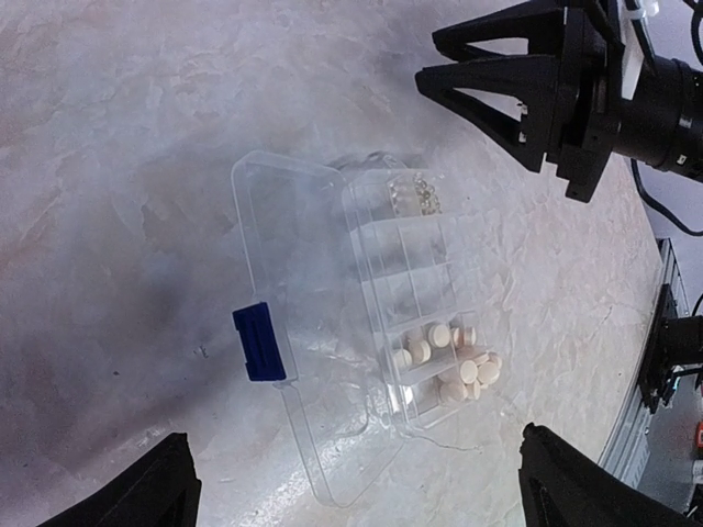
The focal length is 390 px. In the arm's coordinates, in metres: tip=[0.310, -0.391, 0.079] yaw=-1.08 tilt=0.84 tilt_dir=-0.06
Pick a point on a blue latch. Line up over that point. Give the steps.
Blue latch: at (253, 321)
Going straight down, the gripper lands at: (273, 418)
Offset right in the image ≈ -0.019 m
Offset up in the image ≈ 0.039 m
Image right, in the arm's axes = (cos(yaw), sin(yaw)) = (cos(-1.08), sin(-1.08)) = (0.471, -0.882)
Image up, in the arm's axes = (-sin(yaw), cos(yaw)) = (0.882, 0.471)
Move = offset right · image right + offset up · image up = -0.019 · (0.471, -0.882) + 0.039 · (0.882, 0.471) = (0.025, 0.035) m
Target = tip + move = (0.310, -0.391) + (0.025, 0.035) = (0.335, -0.356) m
Length of the move = √(0.025² + 0.035²) = 0.043 m
Lined up to begin with (within 0.02 m)? 0.043 ≥ 0.02, so no
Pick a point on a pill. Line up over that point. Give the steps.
Pill: at (437, 335)
Going straight down, the gripper lands at: (273, 418)
Offset right in the image ≈ 0.092 m
Offset up in the image ≈ 0.037 m
Image right, in the arm's axes = (cos(yaw), sin(yaw)) = (cos(-1.08), sin(-1.08)) = (0.471, -0.882)
Image up, in the arm's axes = (-sin(yaw), cos(yaw)) = (0.882, 0.471)
Move = offset right · image right + offset up · image up = 0.092 · (0.471, -0.882) + 0.037 · (0.882, 0.471) = (0.076, -0.064) m
Target = tip + move = (0.310, -0.391) + (0.076, -0.064) = (0.386, -0.455) m
Length of the move = √(0.076² + (-0.064)²) = 0.099 m
Lined up to begin with (within 0.02 m)? 0.099 ≥ 0.02, so no
